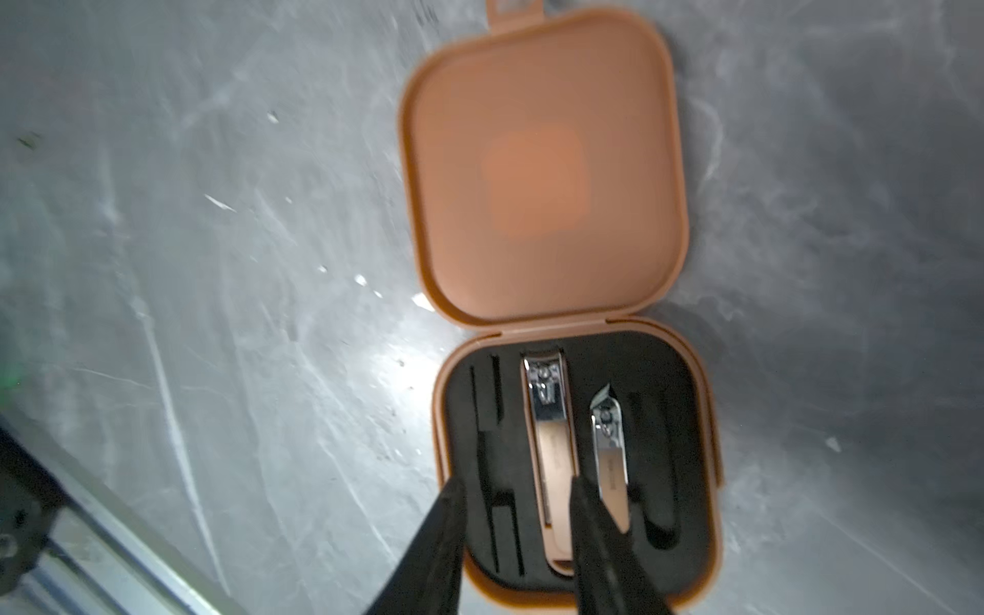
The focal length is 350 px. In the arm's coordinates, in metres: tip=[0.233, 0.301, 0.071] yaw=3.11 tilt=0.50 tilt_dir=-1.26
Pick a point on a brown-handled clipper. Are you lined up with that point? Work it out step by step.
Brown-handled clipper: pixel (545, 368)
Spot straight below the gripper: (522, 437)
Error right in the picture ≈ 0.009 m
Error up in the picture ≈ 0.026 m
Picture right, in the arm's axes = (cos(yaw), sin(yaw)) = (cos(3.11), sin(3.11)) = (-1.000, 0.032)
Picture up, in the arm's axes = (-sin(yaw), cos(yaw)) = (-0.032, -1.000)
Move = error right * picture right + error up * picture up = 0.009 * (-1.000, 0.032) + 0.026 * (-0.032, -1.000) = (-0.010, -0.026) m
Goal = tip + move = (0.233, 0.301) + (-0.010, -0.026) = (0.223, 0.275) m
Distance to move = sqrt((-0.010)^2 + (-0.026)^2) = 0.028 m
Lined up (within 0.02 m)? 0.028 >= 0.02, so no
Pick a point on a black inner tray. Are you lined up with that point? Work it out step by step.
Black inner tray: pixel (630, 360)
Spot straight below the gripper: (522, 437)
Error right in the picture ≈ 0.041 m
Error up in the picture ≈ 0.030 m
Picture right, in the arm's axes = (cos(yaw), sin(yaw)) = (cos(3.11), sin(3.11)) = (-1.000, 0.032)
Picture up, in the arm's axes = (-sin(yaw), cos(yaw)) = (-0.032, -1.000)
Move = error right * picture right + error up * picture up = 0.041 * (-1.000, 0.032) + 0.030 * (-0.032, -1.000) = (-0.042, -0.029) m
Goal = tip + move = (0.233, 0.301) + (-0.042, -0.029) = (0.191, 0.272) m
Distance to move = sqrt((-0.042)^2 + (-0.029)^2) = 0.051 m
Lined up (within 0.02 m)? 0.051 >= 0.02, so no
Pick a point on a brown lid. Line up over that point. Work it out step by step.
Brown lid: pixel (541, 135)
Spot straight below the gripper: (522, 437)
Error right in the picture ≈ 0.007 m
Error up in the picture ≈ 0.111 m
Picture right, in the arm's axes = (cos(yaw), sin(yaw)) = (cos(3.11), sin(3.11)) = (-1.000, 0.032)
Picture up, in the arm's axes = (-sin(yaw), cos(yaw)) = (-0.032, -1.000)
Move = error right * picture right + error up * picture up = 0.007 * (-1.000, 0.032) + 0.111 * (-0.032, -1.000) = (-0.011, -0.111) m
Goal = tip + move = (0.233, 0.301) + (-0.011, -0.111) = (0.222, 0.190) m
Distance to move = sqrt((-0.011)^2 + (-0.111)^2) = 0.112 m
Lined up before the move (within 0.02 m)? 0.112 >= 0.02, so no
